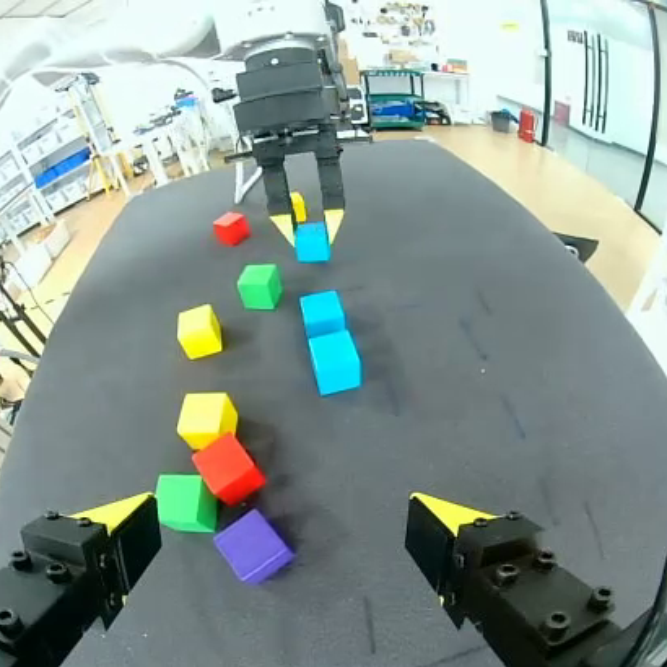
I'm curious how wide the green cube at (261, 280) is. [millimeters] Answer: 38
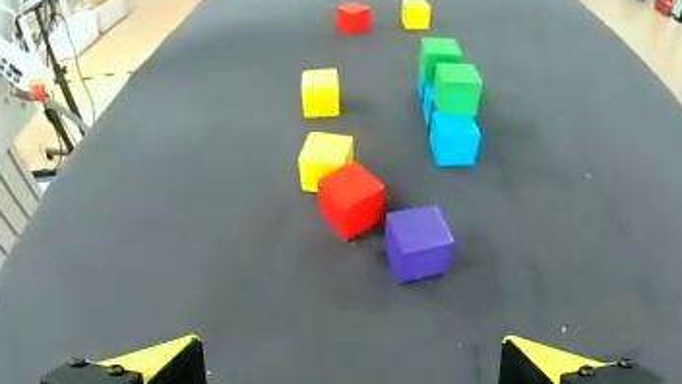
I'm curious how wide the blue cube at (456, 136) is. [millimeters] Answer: 37
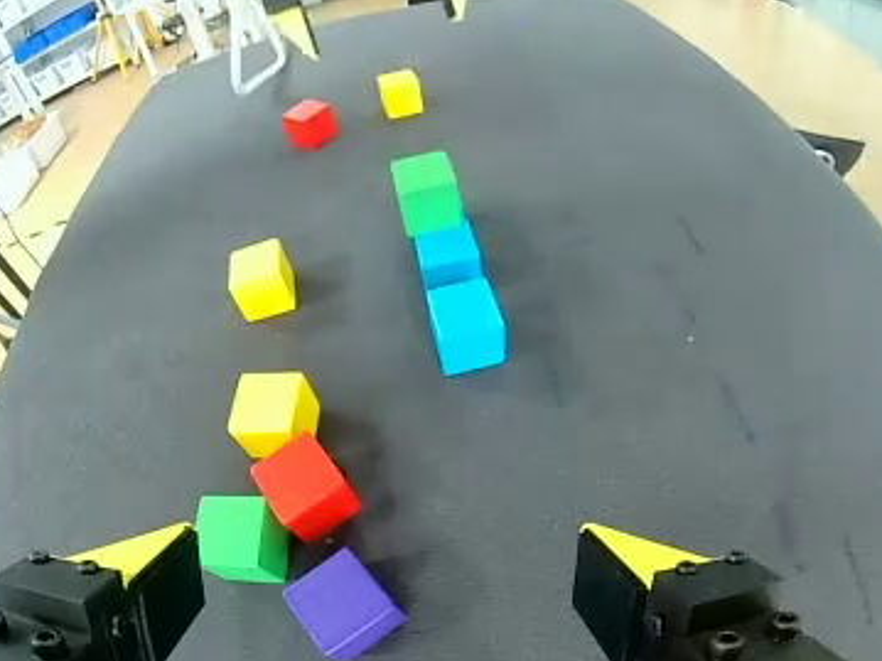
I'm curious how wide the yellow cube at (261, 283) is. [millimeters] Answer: 35
